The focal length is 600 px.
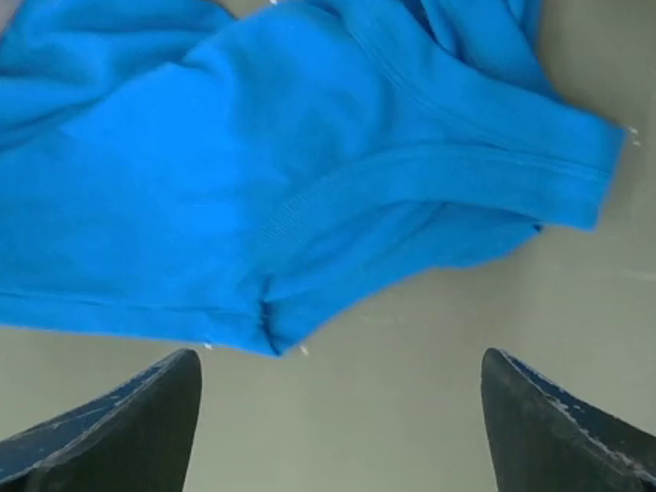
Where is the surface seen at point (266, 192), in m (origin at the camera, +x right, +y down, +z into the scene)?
(-0.029, -0.025, 0.288)

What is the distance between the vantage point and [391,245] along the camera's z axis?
10.75 inches

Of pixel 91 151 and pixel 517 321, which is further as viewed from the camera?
pixel 91 151

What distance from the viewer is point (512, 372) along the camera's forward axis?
0.396 feet

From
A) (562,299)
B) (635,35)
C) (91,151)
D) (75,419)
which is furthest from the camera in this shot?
(91,151)

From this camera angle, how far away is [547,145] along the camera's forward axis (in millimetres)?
237

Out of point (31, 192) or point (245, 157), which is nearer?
point (245, 157)

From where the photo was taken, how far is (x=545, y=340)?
0.889ft

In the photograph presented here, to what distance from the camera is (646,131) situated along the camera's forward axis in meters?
0.245

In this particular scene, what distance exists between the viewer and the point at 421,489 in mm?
305

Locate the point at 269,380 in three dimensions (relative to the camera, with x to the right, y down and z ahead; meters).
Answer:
(-0.033, 0.076, 0.333)

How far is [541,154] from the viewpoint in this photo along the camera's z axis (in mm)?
239

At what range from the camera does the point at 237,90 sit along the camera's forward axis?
274mm

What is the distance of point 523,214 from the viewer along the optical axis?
0.808 ft

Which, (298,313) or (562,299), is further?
(298,313)

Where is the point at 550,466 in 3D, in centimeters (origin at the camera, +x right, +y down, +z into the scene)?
(3.7, 3.7, 9.5)

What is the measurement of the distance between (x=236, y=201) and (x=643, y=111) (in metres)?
0.185

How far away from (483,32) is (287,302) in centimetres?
15.4

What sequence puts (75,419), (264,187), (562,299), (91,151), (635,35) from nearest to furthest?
1. (75,419)
2. (635,35)
3. (562,299)
4. (264,187)
5. (91,151)

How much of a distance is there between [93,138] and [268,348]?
0.146m

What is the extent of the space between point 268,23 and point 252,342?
0.152 m

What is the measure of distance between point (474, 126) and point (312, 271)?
0.340ft

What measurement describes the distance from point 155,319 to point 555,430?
0.272m
